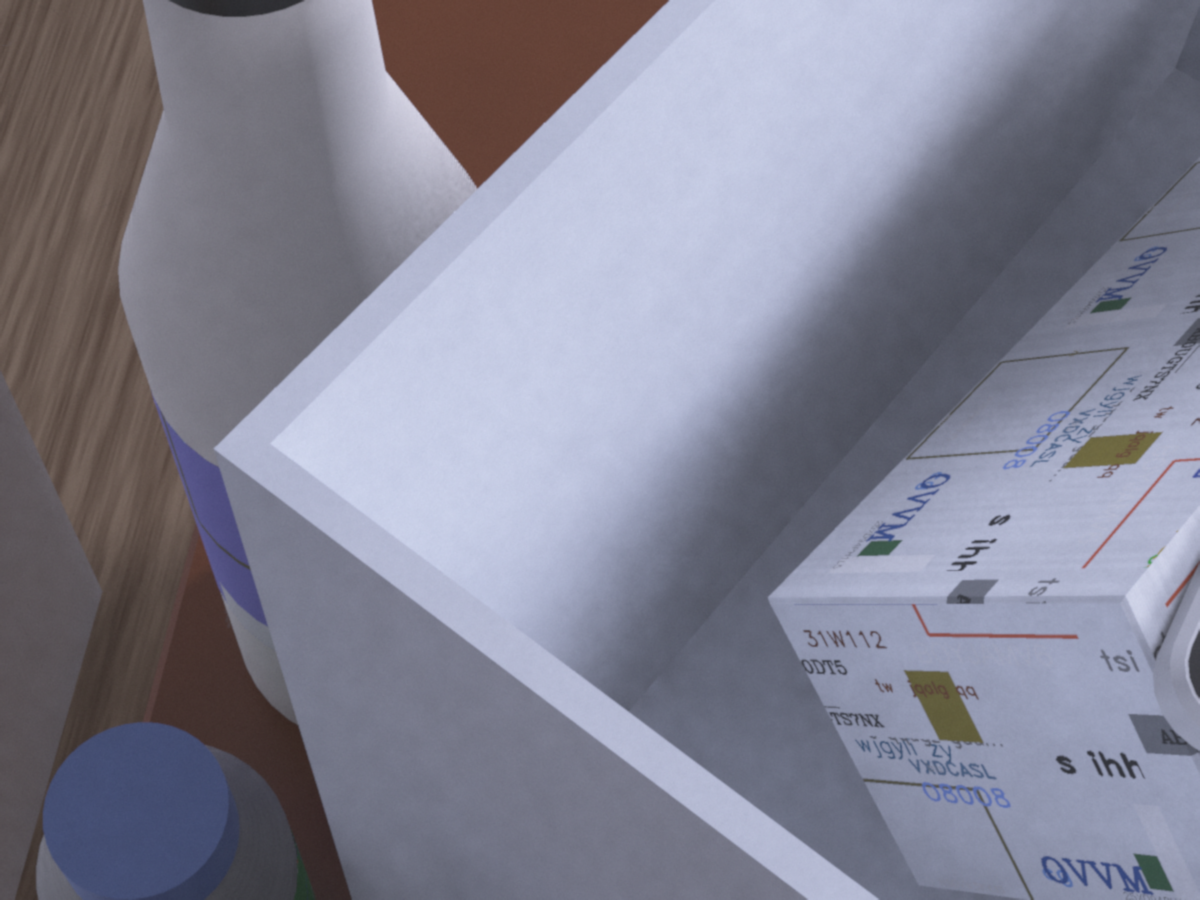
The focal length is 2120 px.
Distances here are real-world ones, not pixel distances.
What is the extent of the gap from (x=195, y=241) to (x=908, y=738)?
143 millimetres

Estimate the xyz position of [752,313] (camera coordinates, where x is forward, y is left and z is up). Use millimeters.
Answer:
(351, -25, 23)

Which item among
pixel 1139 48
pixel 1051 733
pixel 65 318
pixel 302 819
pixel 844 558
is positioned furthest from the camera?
pixel 65 318

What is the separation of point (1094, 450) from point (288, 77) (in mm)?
149

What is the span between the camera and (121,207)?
1.49 m

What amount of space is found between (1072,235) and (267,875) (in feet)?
0.83

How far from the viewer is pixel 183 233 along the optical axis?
307 mm

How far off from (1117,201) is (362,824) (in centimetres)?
27.5

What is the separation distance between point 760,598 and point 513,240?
0.723 feet

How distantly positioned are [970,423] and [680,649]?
0.10 metres

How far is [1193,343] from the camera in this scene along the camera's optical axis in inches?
14.39

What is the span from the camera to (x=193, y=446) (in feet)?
1.14

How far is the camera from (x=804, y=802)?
1.435 ft

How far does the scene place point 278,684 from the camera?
1.413ft

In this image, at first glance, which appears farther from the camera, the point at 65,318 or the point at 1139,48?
the point at 65,318

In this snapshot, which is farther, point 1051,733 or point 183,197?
point 1051,733

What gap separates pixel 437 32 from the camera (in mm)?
537

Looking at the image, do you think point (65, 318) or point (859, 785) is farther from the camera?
point (65, 318)

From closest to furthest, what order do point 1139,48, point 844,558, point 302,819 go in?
point 844,558 < point 302,819 < point 1139,48

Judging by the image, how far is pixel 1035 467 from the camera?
13.88 inches

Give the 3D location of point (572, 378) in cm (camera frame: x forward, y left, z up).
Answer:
(29.7, 0.4, 1.0)

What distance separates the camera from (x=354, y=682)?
26.2cm

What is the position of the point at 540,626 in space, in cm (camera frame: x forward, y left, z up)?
(35.5, 1.0, -3.0)
